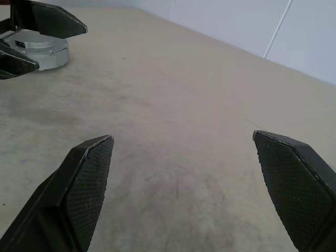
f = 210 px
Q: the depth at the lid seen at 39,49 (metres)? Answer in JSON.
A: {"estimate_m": 0.276}
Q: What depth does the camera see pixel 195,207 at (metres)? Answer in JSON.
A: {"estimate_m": 0.172}
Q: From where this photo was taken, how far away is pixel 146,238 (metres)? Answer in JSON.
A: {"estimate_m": 0.145}
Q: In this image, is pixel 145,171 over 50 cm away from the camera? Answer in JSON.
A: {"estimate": false}
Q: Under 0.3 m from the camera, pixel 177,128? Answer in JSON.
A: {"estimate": true}
